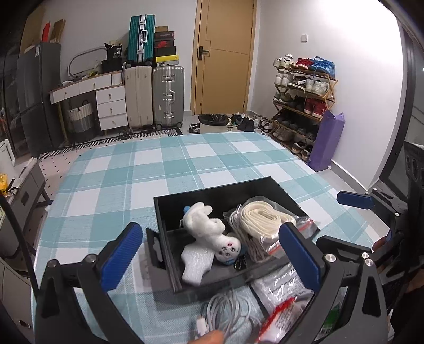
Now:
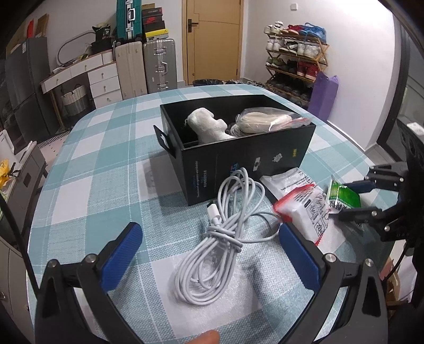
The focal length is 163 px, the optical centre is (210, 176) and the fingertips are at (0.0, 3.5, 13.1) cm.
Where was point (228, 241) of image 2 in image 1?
out of view
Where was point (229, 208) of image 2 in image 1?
[217, 317]
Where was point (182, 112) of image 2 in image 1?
[179, 204]
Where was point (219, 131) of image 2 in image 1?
[215, 235]
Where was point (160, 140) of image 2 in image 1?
[151, 250]
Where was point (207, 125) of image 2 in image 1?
[204, 230]
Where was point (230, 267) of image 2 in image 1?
out of view
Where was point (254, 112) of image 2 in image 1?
[256, 205]
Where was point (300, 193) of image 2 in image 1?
[281, 314]
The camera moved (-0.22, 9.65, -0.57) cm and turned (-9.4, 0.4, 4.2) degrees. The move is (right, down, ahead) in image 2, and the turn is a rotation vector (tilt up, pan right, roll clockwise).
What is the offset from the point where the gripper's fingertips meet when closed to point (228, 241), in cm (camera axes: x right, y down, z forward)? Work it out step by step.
Same point in image 1: out of view, so can't triangulate
Depth by eye ≈ 11.7 cm
Right of the camera ≈ 1.4 cm
Down from the camera ≈ 4.9 cm
Offset = (right, down, depth) - fingertips = (1.4, 4.9, 11.7) - (0.0, 3.5, 13.1) = (1.4, 1.4, -1.4) cm
If I closed now, would that point be between the fingertips? maybe
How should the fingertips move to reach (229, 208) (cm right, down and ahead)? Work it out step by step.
Same point in image 1: (217, 317)
Lens distortion: too large to triangulate
Depth by eye ≈ 15.0 cm
Right of the camera = (x - centre x) * depth / focal length = (229 - 210) * 15.0 / 163 = 1.7 cm
Down from the camera = (y - centre y) * depth / focal length = (208 - 176) * 15.0 / 163 = 2.9 cm
Offset = (right, down, depth) - fingertips = (1.7, 2.9, 15.0) - (0.0, 3.5, 13.1) = (1.7, -0.6, 1.9) cm
If I closed now, would that point be between the fingertips? no
